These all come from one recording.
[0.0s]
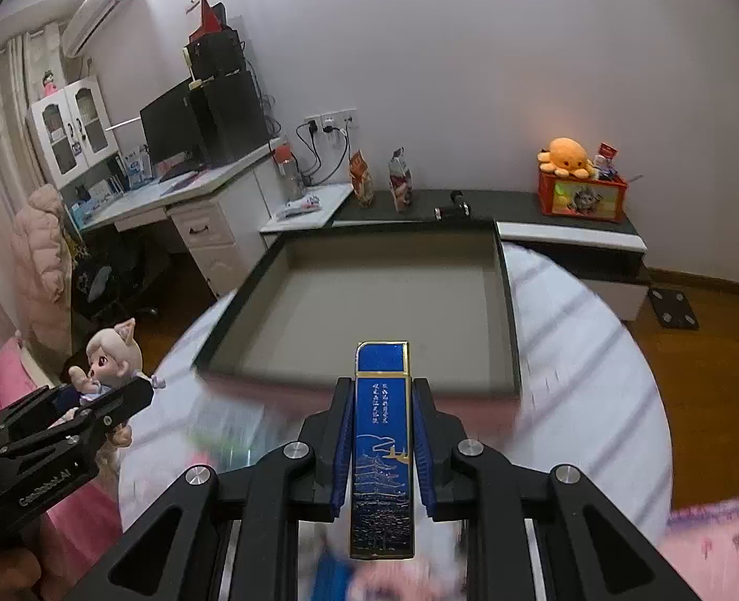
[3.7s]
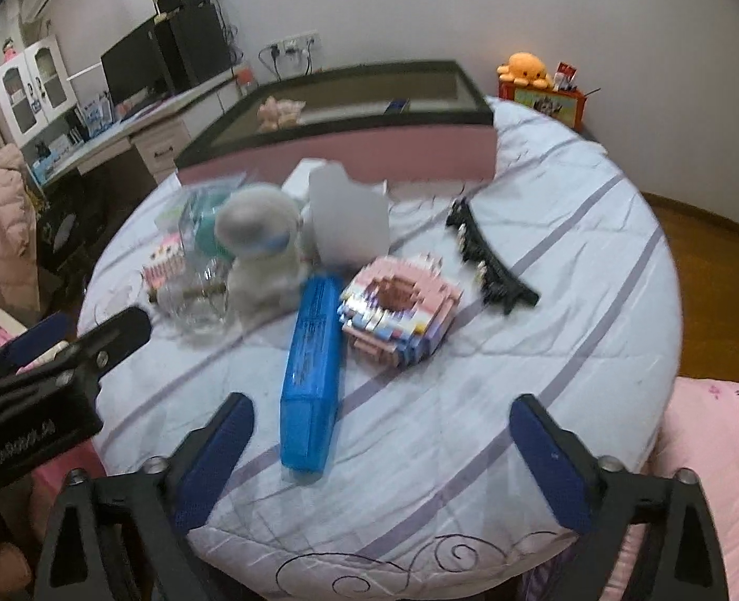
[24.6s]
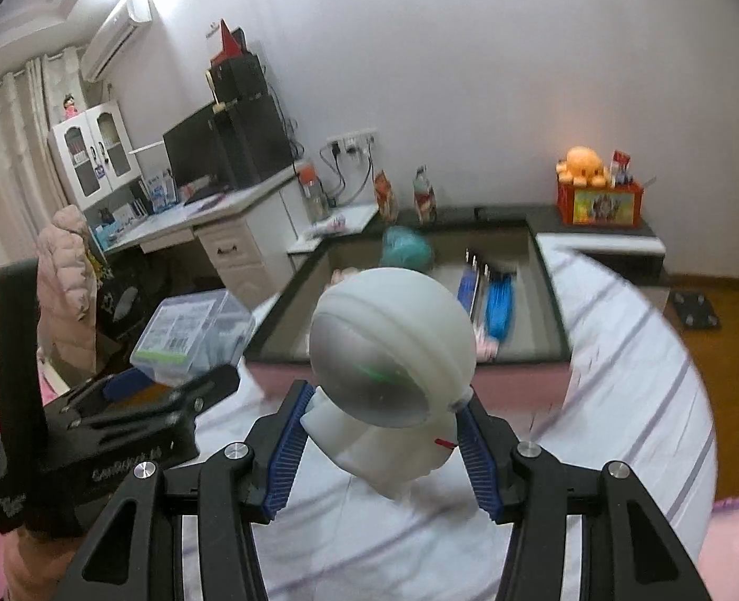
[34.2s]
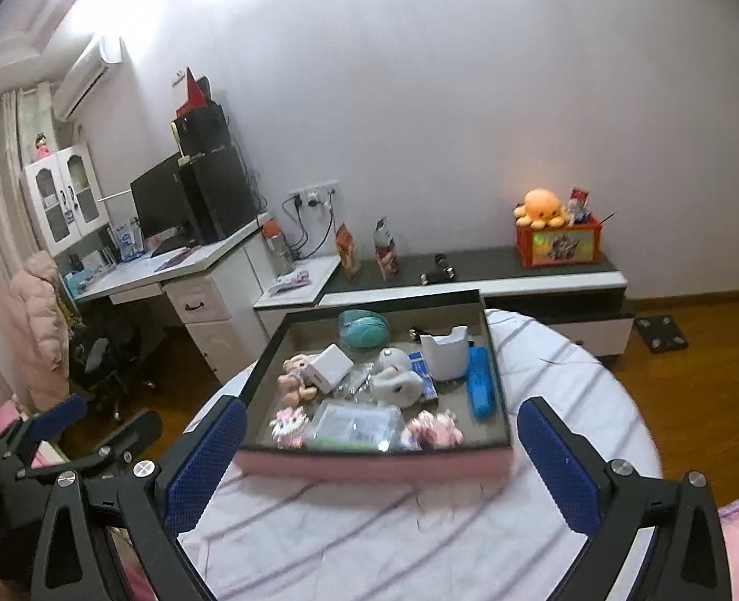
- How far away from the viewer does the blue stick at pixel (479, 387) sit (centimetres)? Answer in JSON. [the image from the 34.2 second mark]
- {"value_cm": 32.1}
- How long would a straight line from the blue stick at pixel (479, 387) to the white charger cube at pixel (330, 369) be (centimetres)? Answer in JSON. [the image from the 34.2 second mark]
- {"value_cm": 17.4}
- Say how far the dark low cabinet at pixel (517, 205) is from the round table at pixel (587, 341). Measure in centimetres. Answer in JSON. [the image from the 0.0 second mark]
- {"value_cm": 99.8}
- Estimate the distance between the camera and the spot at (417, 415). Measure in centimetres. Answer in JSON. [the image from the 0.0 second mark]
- {"value_cm": 9.6}
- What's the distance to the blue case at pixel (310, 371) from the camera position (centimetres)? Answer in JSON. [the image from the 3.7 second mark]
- {"value_cm": 14.0}
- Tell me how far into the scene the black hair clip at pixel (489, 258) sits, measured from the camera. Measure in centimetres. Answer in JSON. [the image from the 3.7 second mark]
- {"value_cm": 16.9}
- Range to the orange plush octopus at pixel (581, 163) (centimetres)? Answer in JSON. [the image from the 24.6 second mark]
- {"value_cm": 87.6}
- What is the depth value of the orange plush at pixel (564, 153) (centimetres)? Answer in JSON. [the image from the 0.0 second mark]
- {"value_cm": 87.3}
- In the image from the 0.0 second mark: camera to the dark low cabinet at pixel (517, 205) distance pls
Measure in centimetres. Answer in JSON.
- {"value_cm": 110.8}
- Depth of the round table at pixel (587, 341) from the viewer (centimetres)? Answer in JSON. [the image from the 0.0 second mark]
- {"value_cm": 26.2}
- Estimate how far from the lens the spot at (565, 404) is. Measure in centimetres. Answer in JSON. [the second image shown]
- {"value_cm": 12.1}
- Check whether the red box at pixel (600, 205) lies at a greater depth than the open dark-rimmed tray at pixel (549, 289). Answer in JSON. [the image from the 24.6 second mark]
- {"value": true}
